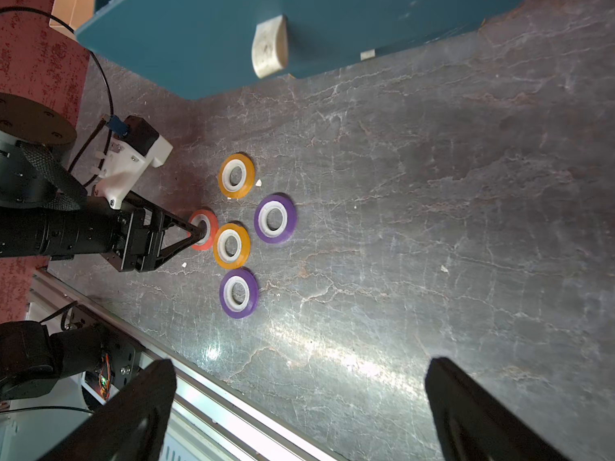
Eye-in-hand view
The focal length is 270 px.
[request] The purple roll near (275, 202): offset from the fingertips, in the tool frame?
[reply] Left by 2.6 cm, down by 3.7 cm, forward by 23.1 cm.
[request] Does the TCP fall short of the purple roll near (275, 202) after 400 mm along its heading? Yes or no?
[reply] No.
